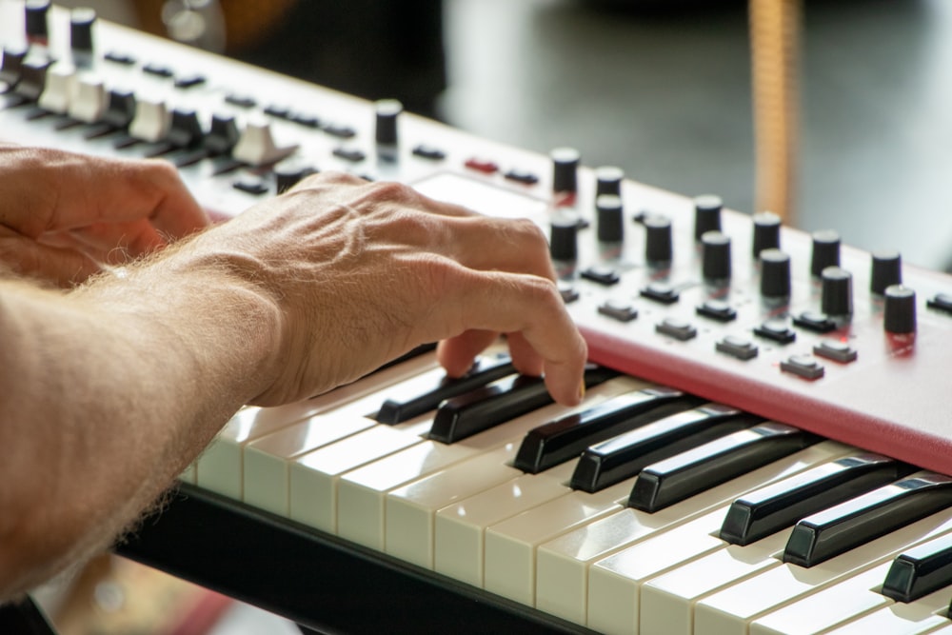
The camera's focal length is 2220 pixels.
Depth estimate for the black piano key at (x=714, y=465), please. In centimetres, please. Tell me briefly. The camera is 84.6 centimeters from the black piano key at (x=714, y=465).
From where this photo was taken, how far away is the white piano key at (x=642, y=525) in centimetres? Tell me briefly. Somewhere near 81.6 centimeters.
